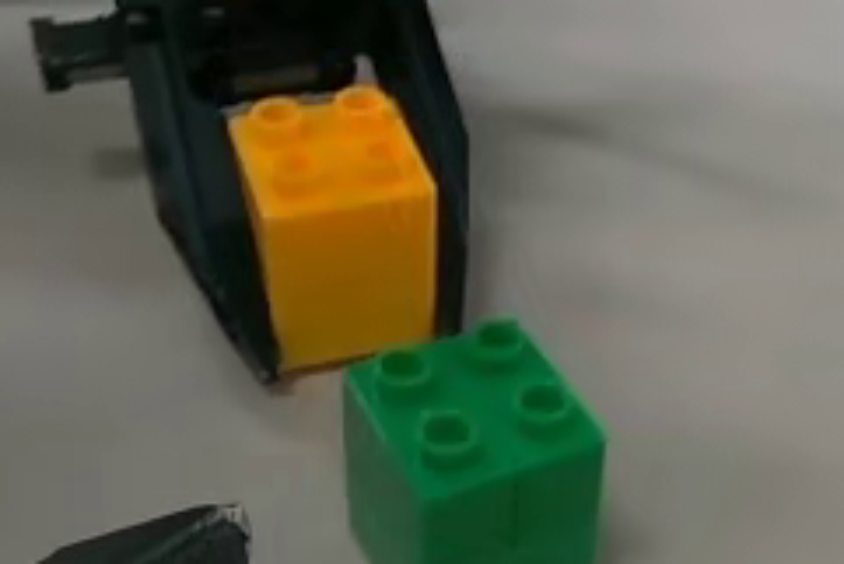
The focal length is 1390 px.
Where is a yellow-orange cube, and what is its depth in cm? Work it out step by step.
Position in the image: (341, 197)
Endpoints: (258, 240), (435, 200)
Apparent span = sqrt((435 - 258)**2 + (240 - 200)**2) = 181 px
Physical span ~ 3.1 cm
Depth = focal length * physical span / apparent span = 1390 * 3.1 / 181 = 23.8 cm
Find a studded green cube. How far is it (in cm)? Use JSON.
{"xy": [474, 450], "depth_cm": 19.3}
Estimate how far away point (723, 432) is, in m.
0.257
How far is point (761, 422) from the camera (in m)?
0.259
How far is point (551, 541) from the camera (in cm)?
21.1
